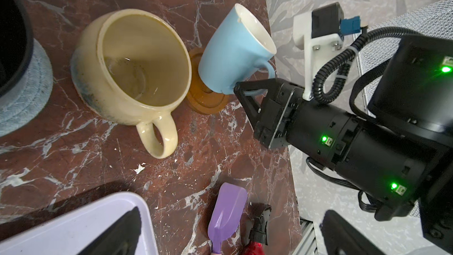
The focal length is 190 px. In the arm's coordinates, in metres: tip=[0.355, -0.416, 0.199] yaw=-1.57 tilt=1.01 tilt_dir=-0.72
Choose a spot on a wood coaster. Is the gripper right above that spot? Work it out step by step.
Wood coaster: at (205, 99)
Going straight down, the gripper lands at: (111, 188)
Offset right in the image: about 0.123 m
Offset up in the image: about 0.123 m
Image right, in the arm's axes = (cos(yaw), sin(yaw)) = (cos(-1.57), sin(-1.57)) = (0.001, -1.000)
Image up, in the arm's axes = (-sin(yaw), cos(yaw)) = (1.000, 0.001)
Move = offset right * image right + offset up * image up = 0.123 * (0.001, -1.000) + 0.123 * (1.000, 0.001) = (0.123, -0.123) m
Target = tip + move = (0.355, -0.416) + (0.123, -0.123) = (0.478, -0.539) m
Length of the move = sqrt(0.123^2 + (-0.123)^2) = 0.174 m
Lined up (within 0.02 m)? 0.174 >= 0.02, so no
